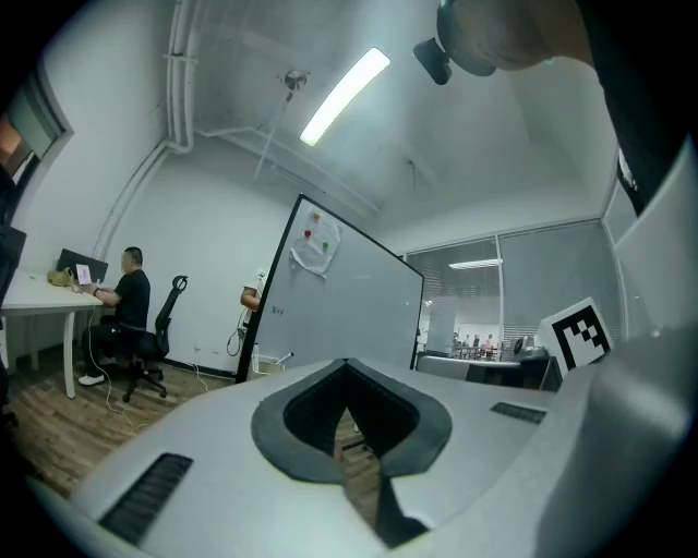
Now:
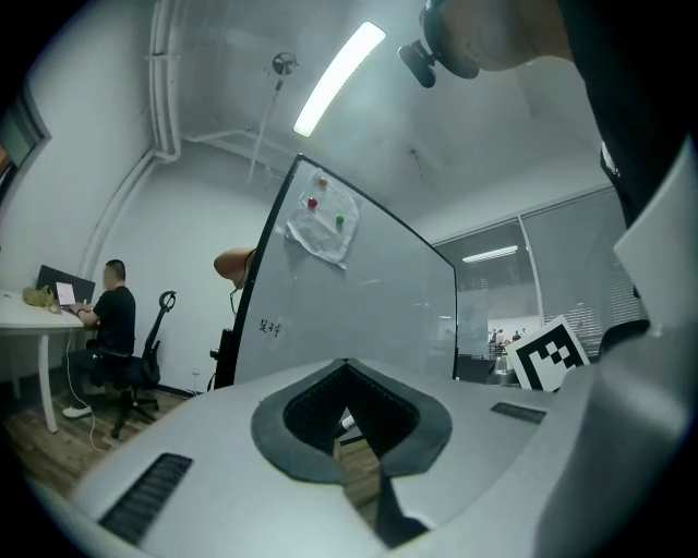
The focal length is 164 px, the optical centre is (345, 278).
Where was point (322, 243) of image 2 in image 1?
[312, 261]
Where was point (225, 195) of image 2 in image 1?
[232, 189]
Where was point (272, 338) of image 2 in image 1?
[279, 319]
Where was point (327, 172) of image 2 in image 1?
[320, 207]
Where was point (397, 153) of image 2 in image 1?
[395, 163]
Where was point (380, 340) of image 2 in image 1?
[346, 326]
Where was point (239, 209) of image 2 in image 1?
[245, 203]
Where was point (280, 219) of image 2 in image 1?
[287, 245]
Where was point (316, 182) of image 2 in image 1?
[312, 216]
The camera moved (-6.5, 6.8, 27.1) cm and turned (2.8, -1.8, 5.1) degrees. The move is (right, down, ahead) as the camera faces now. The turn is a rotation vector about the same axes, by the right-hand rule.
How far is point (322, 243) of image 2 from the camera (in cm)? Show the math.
In image 1: (312, 261)
Lens distortion: small
With the camera's turn undone = (312, 261) rotated by (-2.8, 1.8, -5.1) degrees = (316, 272)
Shift in y = 272 - 243 = 29 px
Pixels from centre = 272 - 278 = -6 px
Depth = (focal length * move down - pixels from centre * move ahead) / shift = (164 * 6.8 - (-6) * 27.1) / 29 = (1115.2 - (-162.6)) / 29 = 1277.8 / 29 = 44.1 cm
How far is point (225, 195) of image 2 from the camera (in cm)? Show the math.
In image 1: (232, 189)
Lens distortion: too large to triangulate
Depth ~ 179.3 cm
